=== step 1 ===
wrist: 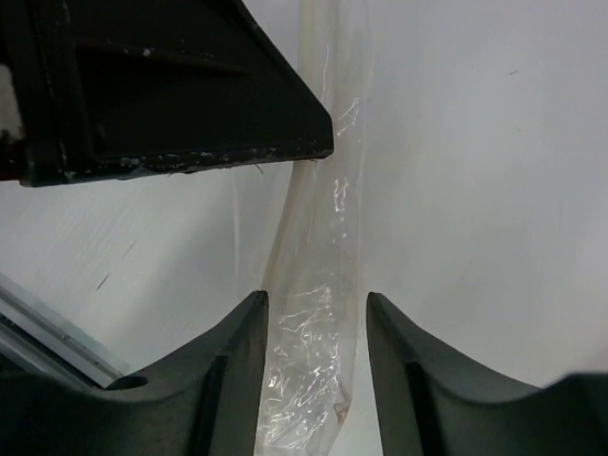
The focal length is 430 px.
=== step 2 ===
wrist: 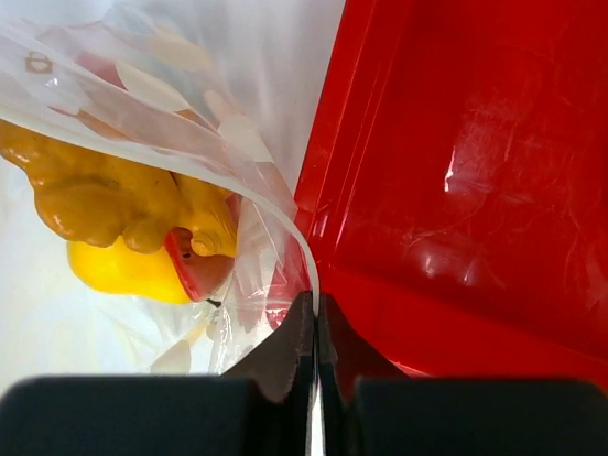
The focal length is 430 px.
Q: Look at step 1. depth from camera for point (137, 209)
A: 14.5 inches from the camera.
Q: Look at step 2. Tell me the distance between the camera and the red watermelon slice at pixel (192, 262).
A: It's roughly 10.2 inches from the lens.
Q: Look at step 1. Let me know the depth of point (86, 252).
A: I'd estimate 14.4 inches.
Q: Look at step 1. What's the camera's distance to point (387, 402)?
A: That's 4.1 inches.
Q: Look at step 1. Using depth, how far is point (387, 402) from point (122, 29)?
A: About 4.0 inches.
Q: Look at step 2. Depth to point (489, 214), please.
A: It's roughly 10.3 inches from the lens.
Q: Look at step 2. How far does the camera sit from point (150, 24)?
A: I'd estimate 11.2 inches.
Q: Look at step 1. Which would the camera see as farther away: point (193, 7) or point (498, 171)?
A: point (498, 171)
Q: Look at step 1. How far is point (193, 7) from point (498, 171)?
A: approx 12.8 inches
